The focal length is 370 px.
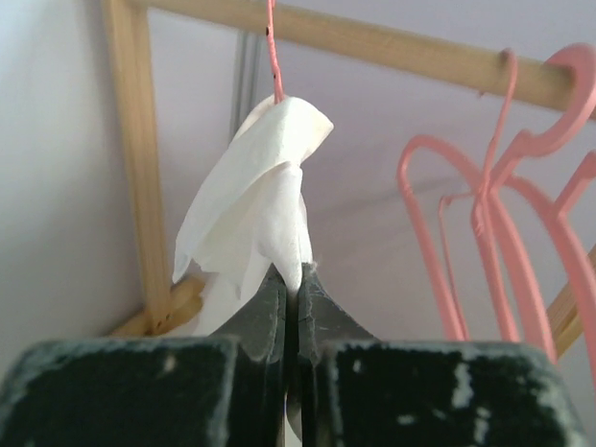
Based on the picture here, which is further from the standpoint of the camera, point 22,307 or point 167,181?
point 167,181

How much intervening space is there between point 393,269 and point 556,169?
0.956 feet

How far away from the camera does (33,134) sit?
0.412 m

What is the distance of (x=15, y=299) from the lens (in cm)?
47.2

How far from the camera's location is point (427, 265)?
2.014ft

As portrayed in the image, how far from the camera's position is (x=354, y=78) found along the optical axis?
1.879 feet

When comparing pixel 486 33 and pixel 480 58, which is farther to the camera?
pixel 486 33

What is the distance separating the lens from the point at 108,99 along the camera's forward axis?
47.1 centimetres

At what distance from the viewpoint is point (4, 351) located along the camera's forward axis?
48.6cm

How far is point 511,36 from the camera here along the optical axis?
0.450m

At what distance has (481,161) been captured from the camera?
524mm

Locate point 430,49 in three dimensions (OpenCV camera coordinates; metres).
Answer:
(0.099, -0.131, 0.279)

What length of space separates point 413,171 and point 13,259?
1.817ft

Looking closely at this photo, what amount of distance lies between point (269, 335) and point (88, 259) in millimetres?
555

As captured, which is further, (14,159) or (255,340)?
(14,159)

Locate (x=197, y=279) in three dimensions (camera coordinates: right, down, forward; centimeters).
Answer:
(-21.2, 11.8, 78.5)

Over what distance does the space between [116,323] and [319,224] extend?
40.5cm

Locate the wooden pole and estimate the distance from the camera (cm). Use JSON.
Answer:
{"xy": [393, 49], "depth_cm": 29.0}
